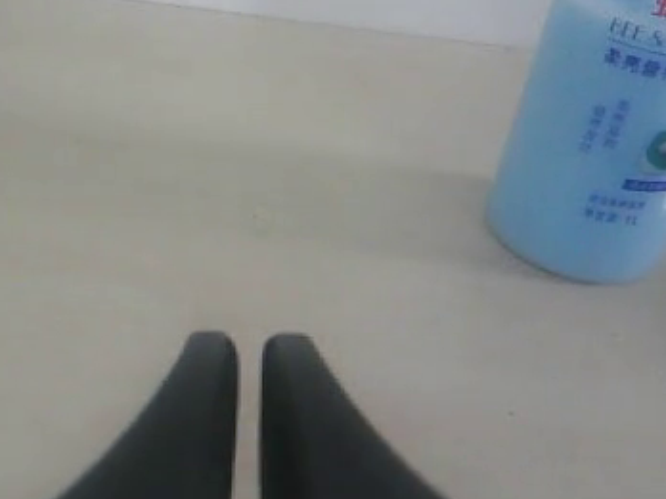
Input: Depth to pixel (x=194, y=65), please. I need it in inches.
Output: About 23.4 in.
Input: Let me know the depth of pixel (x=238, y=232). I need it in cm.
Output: About 45.6 cm.
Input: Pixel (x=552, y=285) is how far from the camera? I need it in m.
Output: About 0.463 m.
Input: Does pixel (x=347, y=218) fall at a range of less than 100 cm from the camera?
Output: Yes.
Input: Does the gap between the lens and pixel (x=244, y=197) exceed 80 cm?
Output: No.
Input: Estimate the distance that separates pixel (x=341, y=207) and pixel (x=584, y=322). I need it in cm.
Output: About 13.0 cm.
